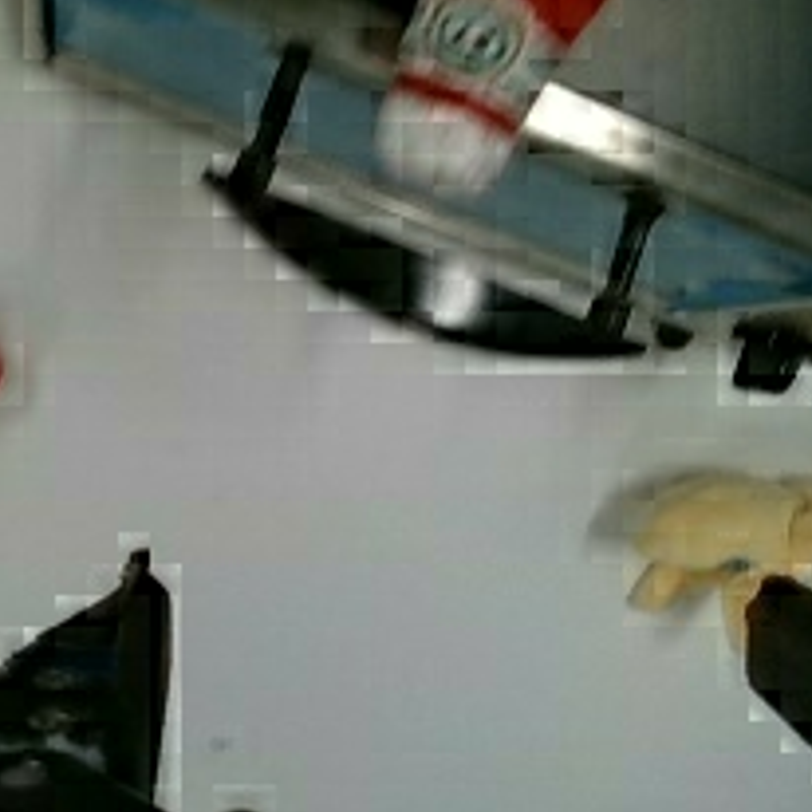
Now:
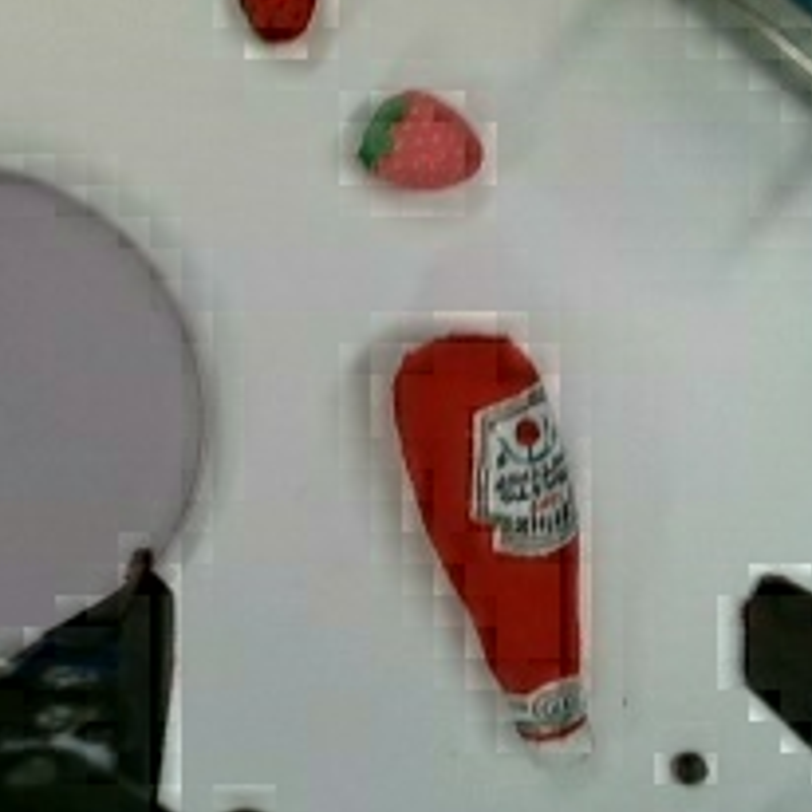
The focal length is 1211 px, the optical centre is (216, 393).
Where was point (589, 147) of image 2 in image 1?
out of view
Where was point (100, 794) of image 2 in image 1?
on the gripper
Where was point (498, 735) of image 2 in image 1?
out of view
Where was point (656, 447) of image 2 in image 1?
out of view
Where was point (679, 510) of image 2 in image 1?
out of view
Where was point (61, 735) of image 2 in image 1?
on the gripper
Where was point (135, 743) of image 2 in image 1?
on the gripper
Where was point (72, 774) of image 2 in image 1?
on the gripper
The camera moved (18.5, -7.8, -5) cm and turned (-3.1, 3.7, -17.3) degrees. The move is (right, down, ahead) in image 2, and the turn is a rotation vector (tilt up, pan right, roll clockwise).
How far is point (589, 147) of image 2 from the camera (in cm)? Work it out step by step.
Match in image 1: out of view, so can't triangulate
Depth by eye ≈ 52.8 cm
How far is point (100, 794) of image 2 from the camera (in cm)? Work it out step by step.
Match in image 1: it moves with the camera, so can't triangulate
Depth by eye ≈ 9.9 cm
